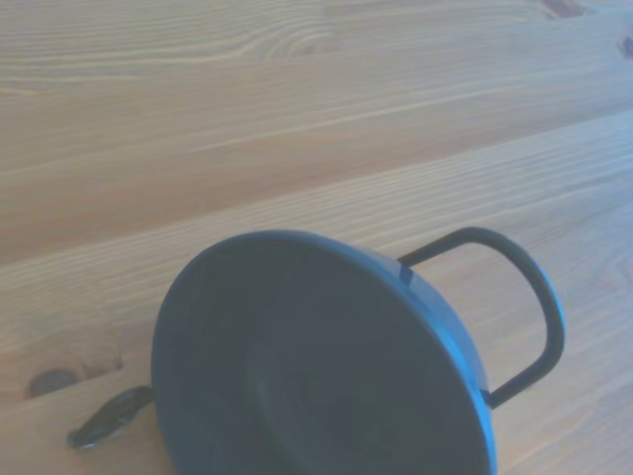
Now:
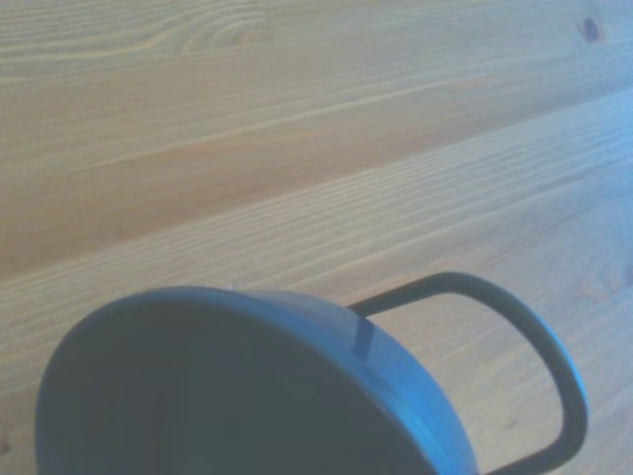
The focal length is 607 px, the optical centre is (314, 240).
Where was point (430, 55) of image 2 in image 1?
[477, 67]
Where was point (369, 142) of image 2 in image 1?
[419, 140]
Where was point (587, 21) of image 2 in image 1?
[627, 39]
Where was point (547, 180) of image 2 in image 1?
[577, 181]
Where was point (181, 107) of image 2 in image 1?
[262, 105]
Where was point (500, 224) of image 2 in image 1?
[532, 217]
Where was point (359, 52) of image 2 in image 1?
[414, 63]
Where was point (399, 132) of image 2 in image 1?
[445, 133]
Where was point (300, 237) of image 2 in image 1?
[355, 217]
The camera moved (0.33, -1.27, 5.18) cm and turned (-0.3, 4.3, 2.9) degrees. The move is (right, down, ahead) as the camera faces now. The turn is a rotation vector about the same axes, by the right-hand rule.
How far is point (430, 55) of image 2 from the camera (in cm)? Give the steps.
Match in image 1: (477, 67)
Lens distortion: small
With the camera's turn undone = (477, 67) rotated by (0.3, -4.3, -2.9) degrees = (420, 60)
Disparity in x = 420 - 430 = -10 px
Pixels from centre = 420 - 314 = 106 px
Depth = (focal length * move right - pixels from centre * move ahead) / disparity = (607 * 0.33 - 106 * 5.18) / (-10) = (200.31 - 549.08) / (-10) = -348.77 / (-10) = 34.9 cm
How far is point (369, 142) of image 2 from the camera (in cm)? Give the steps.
Match in image 1: (419, 140)
Lens distortion: small
With the camera's turn undone = (419, 140) rotated by (0.3, -4.3, -2.9) degrees = (367, 134)
Disparity in y = 134 - 142 = -8 px, too small to triangulate
Estimated depth ~ 30.5 cm
